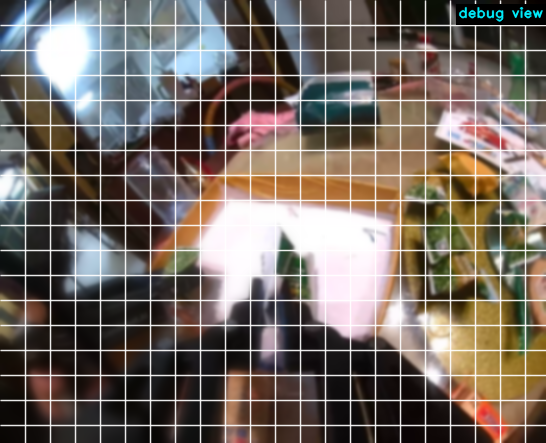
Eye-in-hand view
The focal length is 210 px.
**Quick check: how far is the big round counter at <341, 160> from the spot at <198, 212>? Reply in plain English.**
Close to 23.0cm.

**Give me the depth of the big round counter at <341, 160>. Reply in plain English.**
Its depth is about 31.0cm.

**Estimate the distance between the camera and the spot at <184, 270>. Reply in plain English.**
Depth: 16.8cm.

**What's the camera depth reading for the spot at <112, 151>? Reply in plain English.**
I'd estimate 84.3cm.

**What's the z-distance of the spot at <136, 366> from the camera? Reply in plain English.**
Maybe 4.9cm.

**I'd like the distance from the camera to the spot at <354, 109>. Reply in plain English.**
Looks like 26.8cm.

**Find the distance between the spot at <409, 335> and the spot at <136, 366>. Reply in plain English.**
Approximately 18.1cm.

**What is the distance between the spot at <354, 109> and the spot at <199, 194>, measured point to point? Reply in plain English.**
I'd say 31.7cm.

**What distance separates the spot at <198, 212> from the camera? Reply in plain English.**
Close to 25.2cm.

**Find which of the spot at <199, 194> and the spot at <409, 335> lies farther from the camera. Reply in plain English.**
The spot at <199, 194> is the more distant one.

